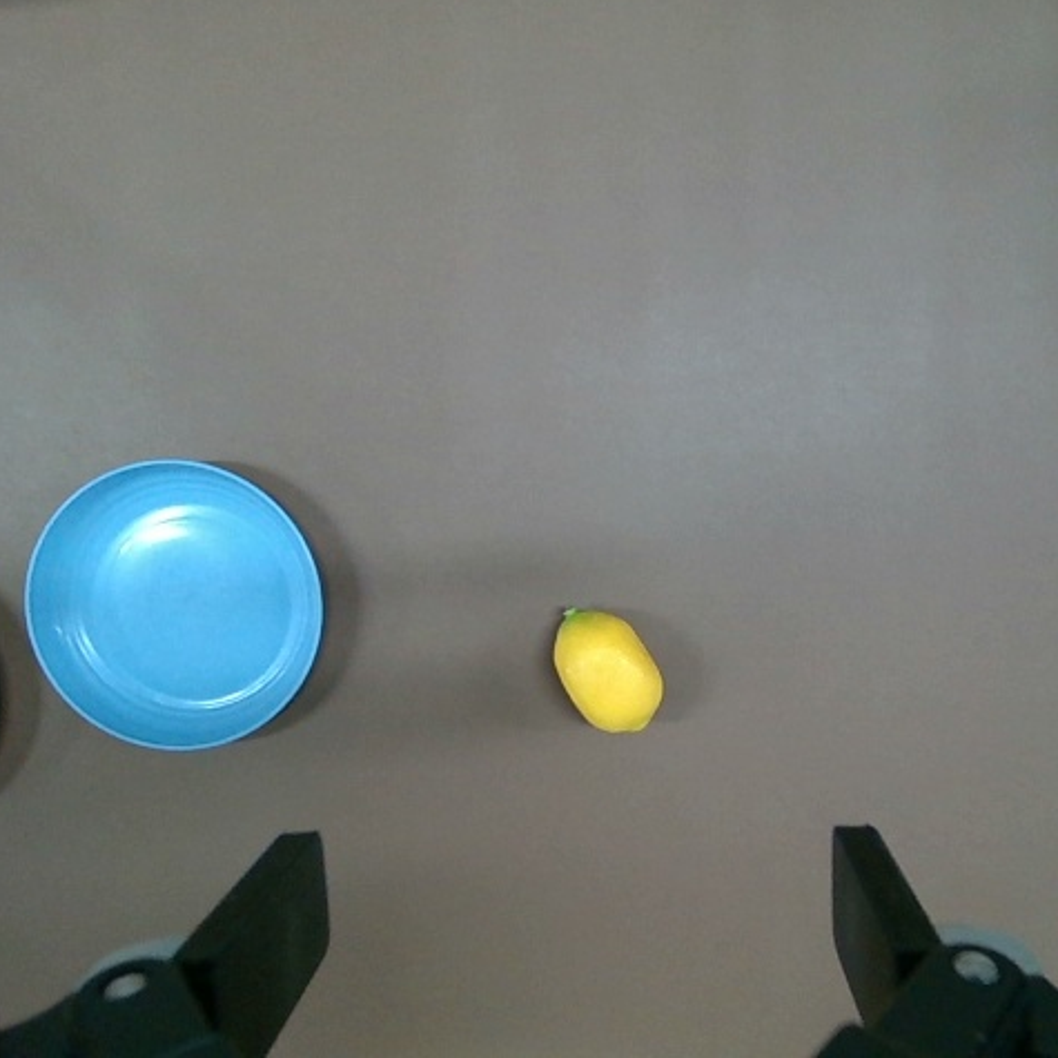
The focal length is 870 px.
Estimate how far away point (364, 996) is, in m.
0.63
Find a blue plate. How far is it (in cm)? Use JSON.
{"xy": [174, 580], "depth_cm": 59.4}
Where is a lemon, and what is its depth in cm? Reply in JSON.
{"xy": [611, 678], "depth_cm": 55.0}
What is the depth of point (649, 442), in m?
0.60
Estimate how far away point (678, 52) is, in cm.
57.6
